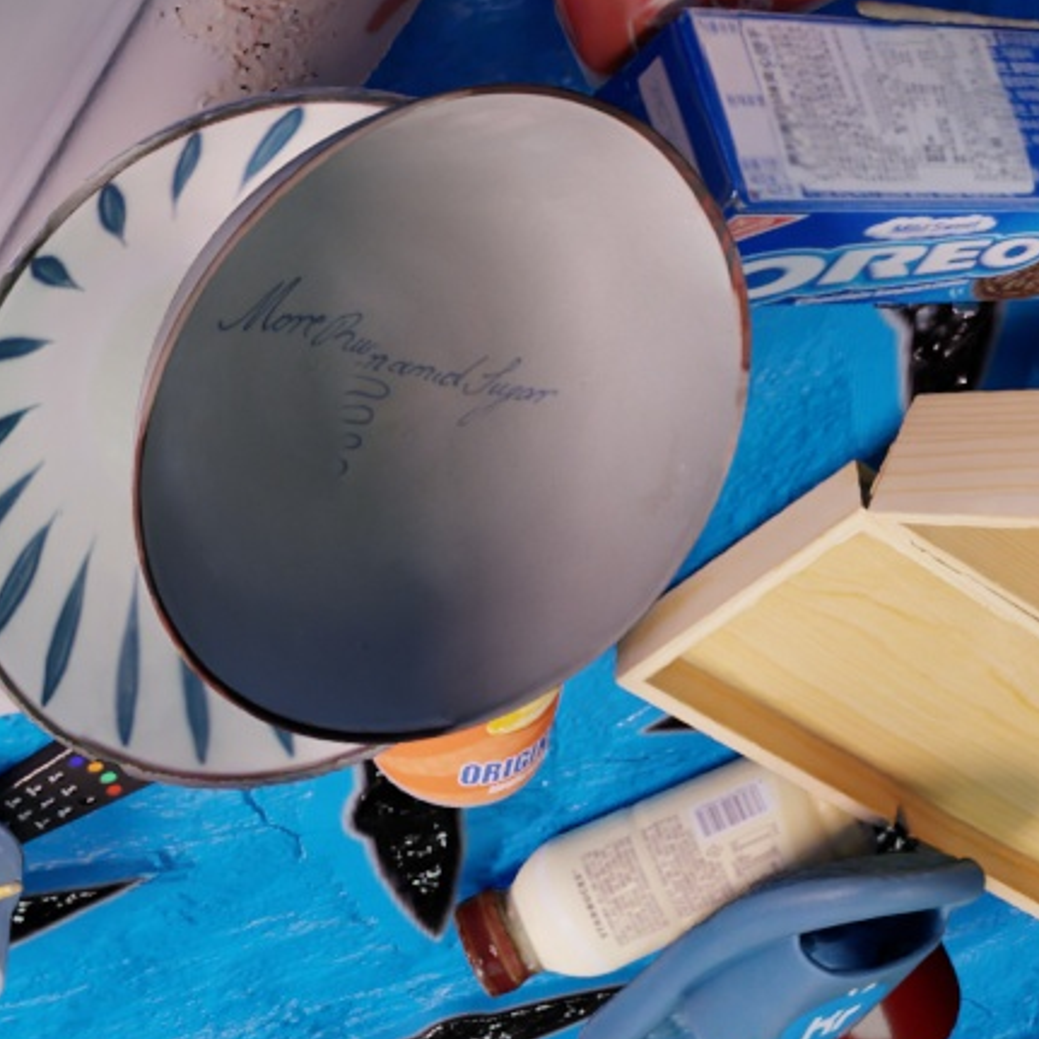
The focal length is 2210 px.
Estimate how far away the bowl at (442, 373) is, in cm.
49.2
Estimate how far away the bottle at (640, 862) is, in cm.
85.7
